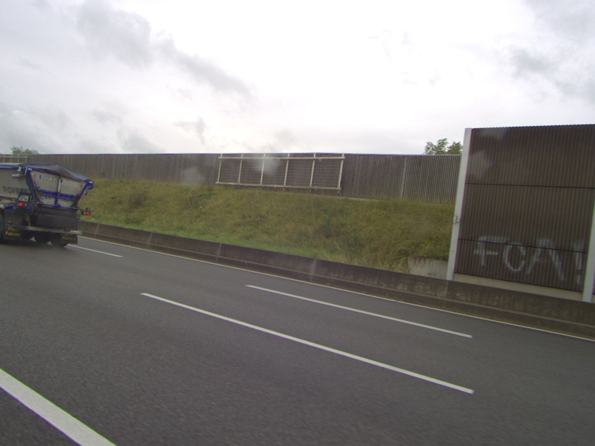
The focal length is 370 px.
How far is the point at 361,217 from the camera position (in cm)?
2010

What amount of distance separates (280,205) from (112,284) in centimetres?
1591

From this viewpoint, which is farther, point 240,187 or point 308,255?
point 240,187

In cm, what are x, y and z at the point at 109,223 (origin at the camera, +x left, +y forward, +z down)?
(1306, 2489, 3)

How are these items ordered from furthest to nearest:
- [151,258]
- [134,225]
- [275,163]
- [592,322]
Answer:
[275,163] > [134,225] > [151,258] > [592,322]

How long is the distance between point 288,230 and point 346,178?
20.3ft

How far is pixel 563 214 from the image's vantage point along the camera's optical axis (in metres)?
12.5

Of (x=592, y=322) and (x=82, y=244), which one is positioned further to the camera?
(x=82, y=244)

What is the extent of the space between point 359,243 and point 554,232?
7634mm

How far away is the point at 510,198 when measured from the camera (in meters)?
13.2

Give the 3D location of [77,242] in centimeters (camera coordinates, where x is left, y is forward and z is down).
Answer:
(809, 1309, 70)

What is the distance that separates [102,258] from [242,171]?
1654 cm

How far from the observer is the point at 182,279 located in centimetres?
1016

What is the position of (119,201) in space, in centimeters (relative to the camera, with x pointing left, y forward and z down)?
(1405, 2844, -164)

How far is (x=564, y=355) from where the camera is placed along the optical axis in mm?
7421

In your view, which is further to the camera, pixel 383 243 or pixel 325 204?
pixel 325 204

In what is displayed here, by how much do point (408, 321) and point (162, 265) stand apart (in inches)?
335

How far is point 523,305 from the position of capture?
11467mm

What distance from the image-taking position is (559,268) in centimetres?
1239

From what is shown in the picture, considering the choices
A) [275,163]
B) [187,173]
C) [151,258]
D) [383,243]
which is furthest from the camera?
[187,173]

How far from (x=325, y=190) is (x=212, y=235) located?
8088mm

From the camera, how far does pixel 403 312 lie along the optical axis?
10050 mm

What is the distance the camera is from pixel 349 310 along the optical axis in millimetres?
9050
